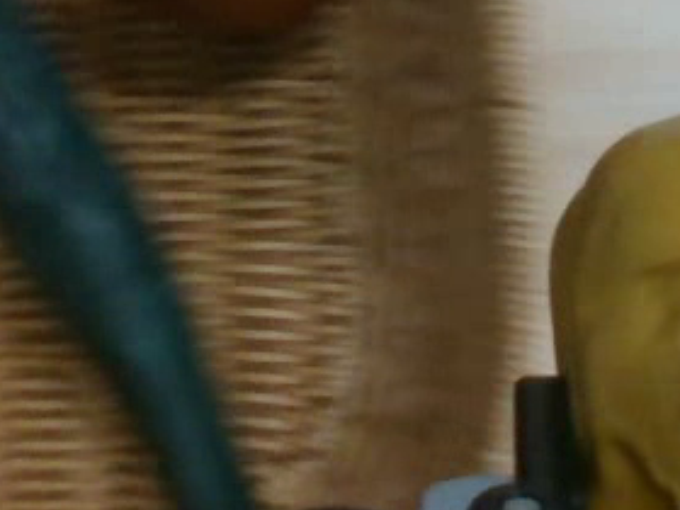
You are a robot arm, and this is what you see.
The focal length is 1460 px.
How far are the spot at x=212, y=501 and the spot at x=227, y=98 from each other in inches? Number only.
3.9
Verify: the spot at x=336, y=13 has smaller depth from the camera than the spot at x=586, y=363. Reply YES or NO.
NO.
Let me know the depth of the spot at x=64, y=404. (in inches) Number only.
14.7
Please compute the straight-line distance between the spot at x=586, y=363 and the spot at x=336, y=13. (in inches) Number only.
8.9
How far is the spot at x=290, y=122 from me, looking through this camera in inches? Number only.
14.8
How much is the distance from the spot at x=64, y=404 to the spot at x=290, y=122 in inches? Number only.
3.5
Where along the depth axis is the spot at x=346, y=241, counting from the camera in inches? Number only.
14.4
